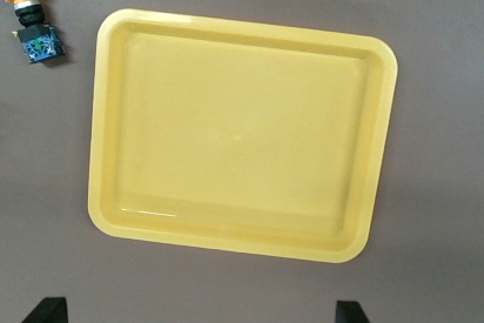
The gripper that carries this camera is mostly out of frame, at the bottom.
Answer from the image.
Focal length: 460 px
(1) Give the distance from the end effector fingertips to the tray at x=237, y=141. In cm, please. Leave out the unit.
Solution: 39.0
